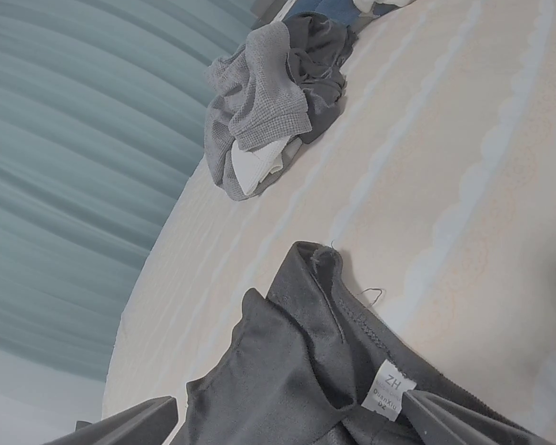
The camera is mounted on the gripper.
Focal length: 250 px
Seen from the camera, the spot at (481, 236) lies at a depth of 9 centimeters.
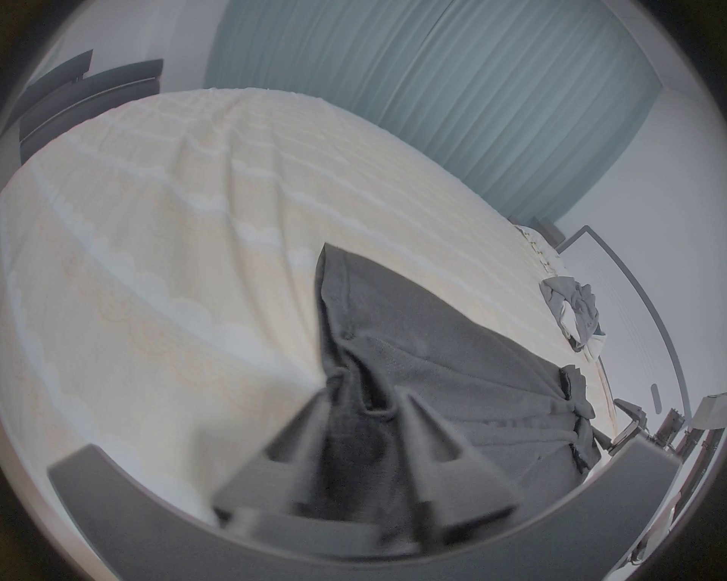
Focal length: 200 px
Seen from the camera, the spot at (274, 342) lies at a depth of 9 centimeters.
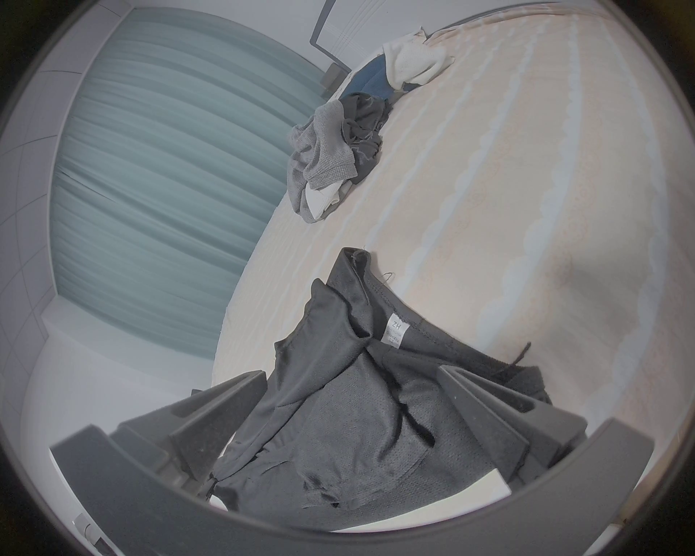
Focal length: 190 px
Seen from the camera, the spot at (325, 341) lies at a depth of 17 centimeters.
